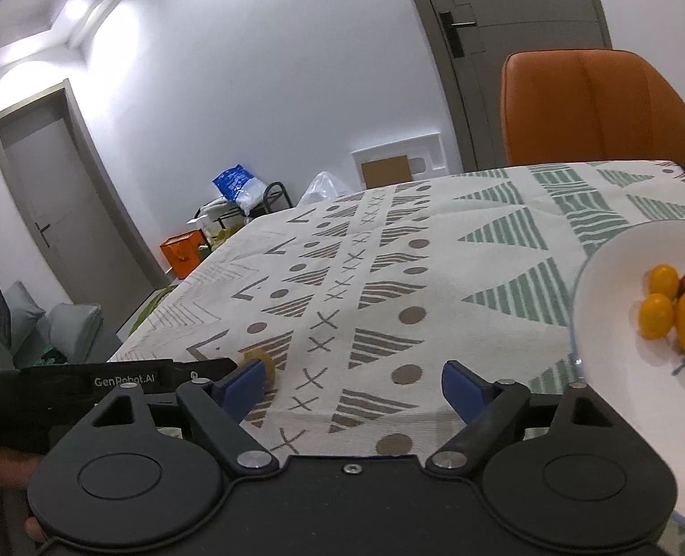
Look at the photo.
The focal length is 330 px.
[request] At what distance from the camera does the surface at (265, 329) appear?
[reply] 25.8 centimetres
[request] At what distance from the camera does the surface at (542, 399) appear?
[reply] 7.7 centimetres
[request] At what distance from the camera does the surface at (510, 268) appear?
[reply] 21.9 centimetres
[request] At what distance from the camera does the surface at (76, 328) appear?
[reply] 117.7 centimetres
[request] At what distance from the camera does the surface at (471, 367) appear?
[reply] 16.9 centimetres
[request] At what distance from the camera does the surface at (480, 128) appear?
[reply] 135.2 centimetres
